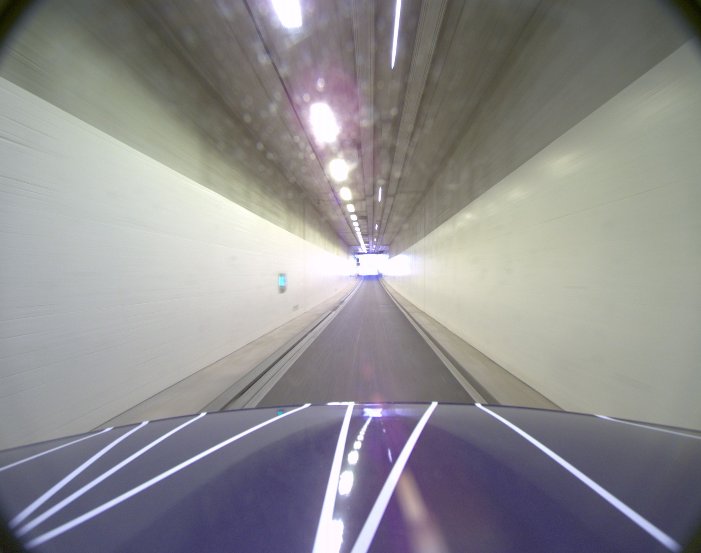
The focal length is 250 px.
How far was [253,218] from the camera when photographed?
5879 millimetres

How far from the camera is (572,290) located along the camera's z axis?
2.52m

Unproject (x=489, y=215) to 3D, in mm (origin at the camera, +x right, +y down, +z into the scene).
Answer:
(2408, -1114, 4300)

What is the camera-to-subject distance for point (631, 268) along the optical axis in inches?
76.7

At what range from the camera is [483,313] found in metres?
4.49

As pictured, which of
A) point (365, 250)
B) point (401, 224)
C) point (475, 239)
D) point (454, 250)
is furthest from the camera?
point (365, 250)

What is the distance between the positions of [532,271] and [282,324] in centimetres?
658

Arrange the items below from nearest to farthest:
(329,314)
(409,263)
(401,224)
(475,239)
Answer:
1. (475,239)
2. (329,314)
3. (409,263)
4. (401,224)

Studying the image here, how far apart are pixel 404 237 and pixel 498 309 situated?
12.1 m

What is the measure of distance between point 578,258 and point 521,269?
3.12 ft

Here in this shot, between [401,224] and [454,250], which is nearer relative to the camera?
[454,250]

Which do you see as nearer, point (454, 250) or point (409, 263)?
point (454, 250)

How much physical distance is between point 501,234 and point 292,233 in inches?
258

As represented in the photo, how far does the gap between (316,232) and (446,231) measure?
713 centimetres

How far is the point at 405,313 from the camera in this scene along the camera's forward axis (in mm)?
10555

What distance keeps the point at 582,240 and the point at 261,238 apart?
19.8ft

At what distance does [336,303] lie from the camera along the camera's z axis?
14.4m

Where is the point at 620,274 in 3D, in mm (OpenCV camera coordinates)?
(2225, -41, 2040)

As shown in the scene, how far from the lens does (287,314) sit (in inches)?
319

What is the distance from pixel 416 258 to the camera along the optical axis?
11.4 m

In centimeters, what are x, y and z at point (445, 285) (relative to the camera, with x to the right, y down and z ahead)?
(263, 17, 690)

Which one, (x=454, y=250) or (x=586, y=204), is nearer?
(x=586, y=204)

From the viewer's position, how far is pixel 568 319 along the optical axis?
100 inches
